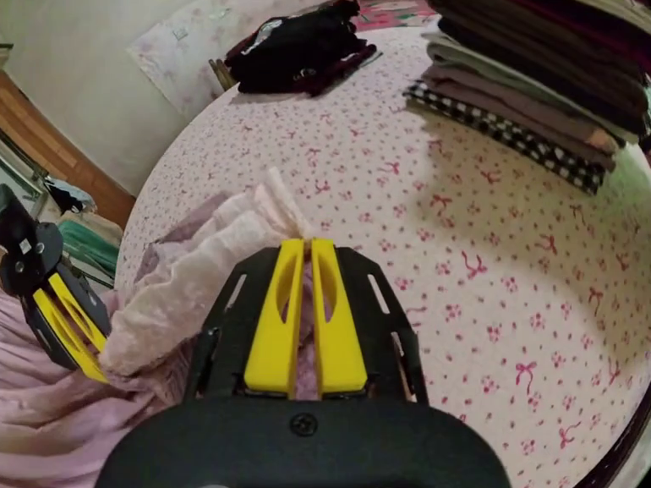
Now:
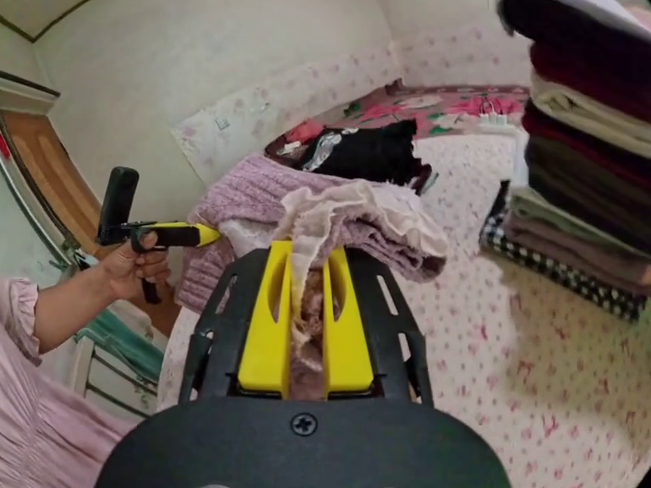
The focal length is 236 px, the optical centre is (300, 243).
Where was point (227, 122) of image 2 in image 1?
[184, 31]
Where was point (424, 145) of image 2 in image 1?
[377, 33]
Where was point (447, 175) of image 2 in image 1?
[392, 54]
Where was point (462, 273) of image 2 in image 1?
[382, 124]
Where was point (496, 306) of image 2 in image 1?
[413, 148]
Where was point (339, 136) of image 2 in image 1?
[280, 21]
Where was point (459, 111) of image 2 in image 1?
[431, 13]
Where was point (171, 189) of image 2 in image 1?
[133, 107]
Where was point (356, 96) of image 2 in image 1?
out of view
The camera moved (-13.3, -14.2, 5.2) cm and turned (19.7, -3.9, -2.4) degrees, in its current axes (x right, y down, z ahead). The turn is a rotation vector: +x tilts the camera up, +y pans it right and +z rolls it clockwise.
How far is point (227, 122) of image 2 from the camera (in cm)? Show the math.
Same point in image 1: (184, 31)
Lens distortion: too large to triangulate
Estimated depth ≈ 190.7 cm
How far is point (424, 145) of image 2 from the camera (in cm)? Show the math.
Same point in image 1: (377, 33)
Lens distortion: too large to triangulate
Estimated depth ≈ 90.5 cm
